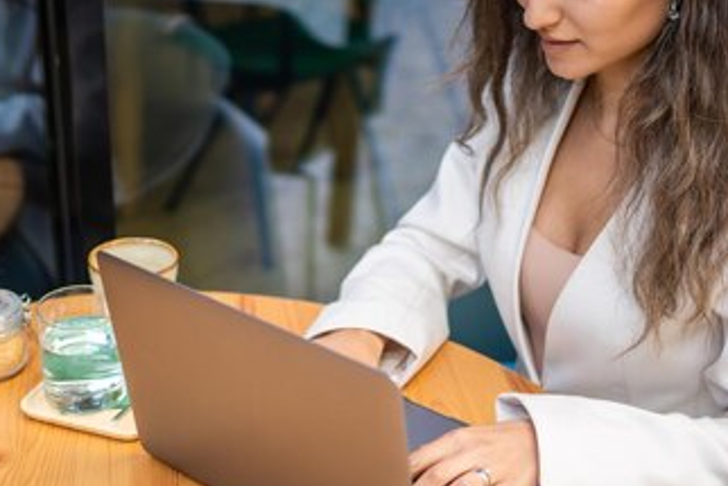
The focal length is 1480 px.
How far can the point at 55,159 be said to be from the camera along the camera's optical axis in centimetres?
261

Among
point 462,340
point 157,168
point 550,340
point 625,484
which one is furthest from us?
point 157,168

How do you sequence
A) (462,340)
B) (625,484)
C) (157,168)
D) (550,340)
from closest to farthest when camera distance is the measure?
1. (625,484)
2. (550,340)
3. (462,340)
4. (157,168)

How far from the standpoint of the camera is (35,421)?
1.62 metres

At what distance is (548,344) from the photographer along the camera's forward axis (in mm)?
1789

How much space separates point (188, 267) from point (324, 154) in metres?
0.43

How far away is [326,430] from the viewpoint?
1250mm

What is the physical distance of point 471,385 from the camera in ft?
5.66

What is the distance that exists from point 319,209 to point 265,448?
2111 mm

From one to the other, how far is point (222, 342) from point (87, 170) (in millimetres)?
1417

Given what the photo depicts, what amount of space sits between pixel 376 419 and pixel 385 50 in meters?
2.26

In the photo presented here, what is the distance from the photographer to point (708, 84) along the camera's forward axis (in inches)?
65.1

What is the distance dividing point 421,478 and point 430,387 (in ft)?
0.90

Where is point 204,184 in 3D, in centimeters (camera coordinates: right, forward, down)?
(-34, 318, -13)

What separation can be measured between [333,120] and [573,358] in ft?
5.43

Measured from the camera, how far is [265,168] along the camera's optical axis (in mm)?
3305

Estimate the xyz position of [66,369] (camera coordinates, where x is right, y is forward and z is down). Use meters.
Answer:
(-0.33, 1.64, 0.14)

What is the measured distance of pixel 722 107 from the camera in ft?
5.42

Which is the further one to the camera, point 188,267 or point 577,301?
point 188,267

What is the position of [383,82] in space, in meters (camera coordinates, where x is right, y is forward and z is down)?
(0.04, 3.40, -0.37)

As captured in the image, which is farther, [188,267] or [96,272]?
[188,267]

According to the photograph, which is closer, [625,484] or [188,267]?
[625,484]

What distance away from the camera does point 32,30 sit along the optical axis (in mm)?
2518
